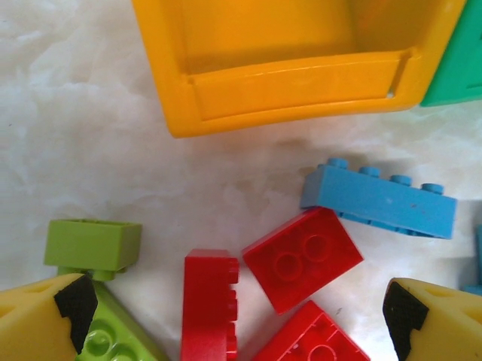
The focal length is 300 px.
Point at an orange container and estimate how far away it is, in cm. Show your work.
Position in the image: (294, 90)
Edge pixels: (151, 68), (436, 68)
Span in pixels = 436 - 151 = 285 px
True span ≈ 12.0 cm
Depth = focal length × true span / span in pixels = 300 × 12.0 / 285 = 12.6 cm
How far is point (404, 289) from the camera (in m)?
0.084
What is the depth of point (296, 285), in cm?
13.6
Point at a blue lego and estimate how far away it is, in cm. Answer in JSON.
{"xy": [380, 199], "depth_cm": 13.2}
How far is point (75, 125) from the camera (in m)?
0.162
